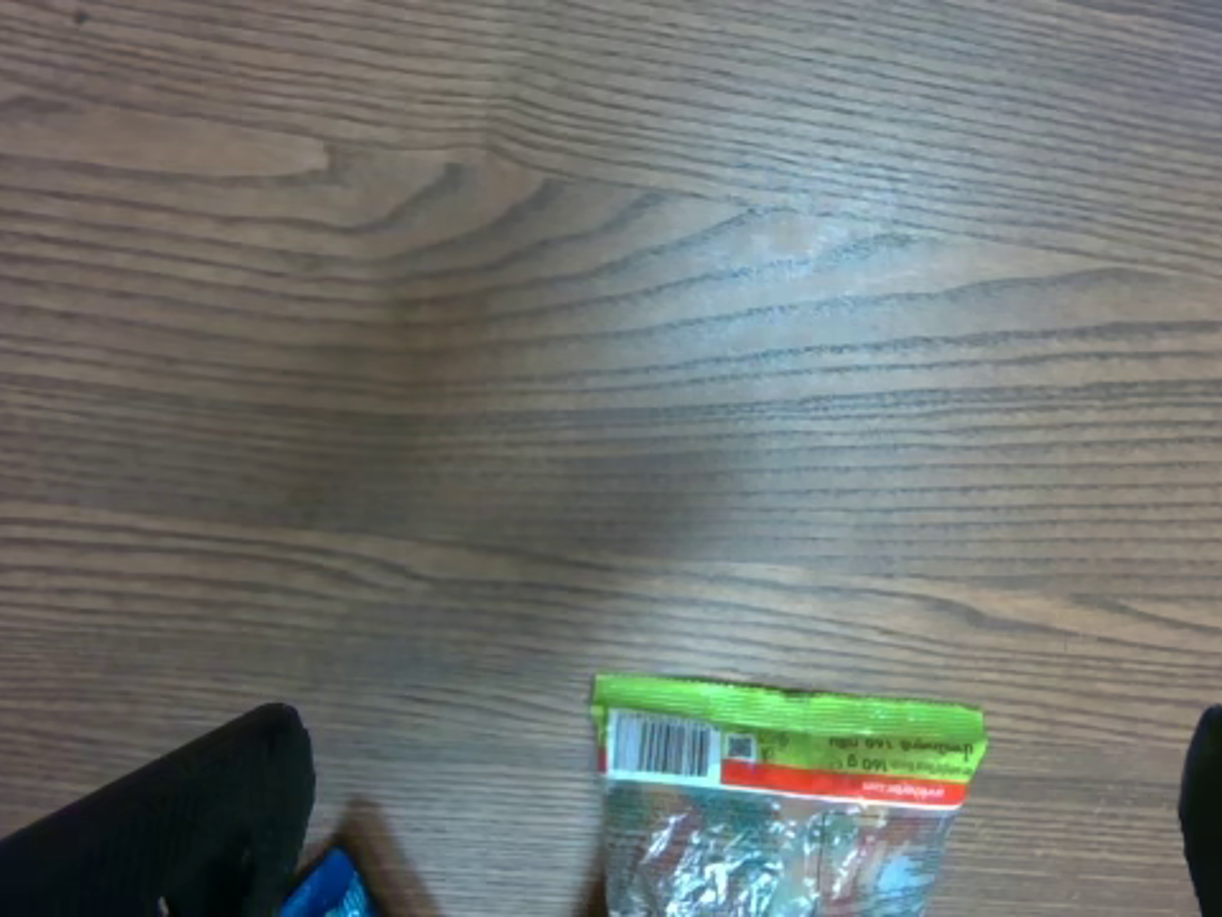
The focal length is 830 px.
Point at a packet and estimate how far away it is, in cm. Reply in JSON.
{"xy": [785, 790], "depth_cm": 30.4}
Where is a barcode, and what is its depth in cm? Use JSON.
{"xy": [660, 747], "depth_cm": 29.5}
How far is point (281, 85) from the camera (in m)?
0.24
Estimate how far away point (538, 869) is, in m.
0.30
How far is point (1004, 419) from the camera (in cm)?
29.0
